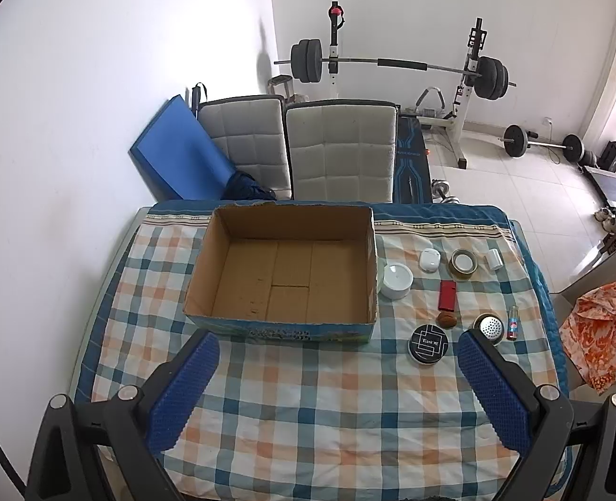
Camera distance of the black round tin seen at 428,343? 47.8 centimetres
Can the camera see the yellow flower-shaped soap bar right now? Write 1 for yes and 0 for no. 0
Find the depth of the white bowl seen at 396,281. 55.3 centimetres
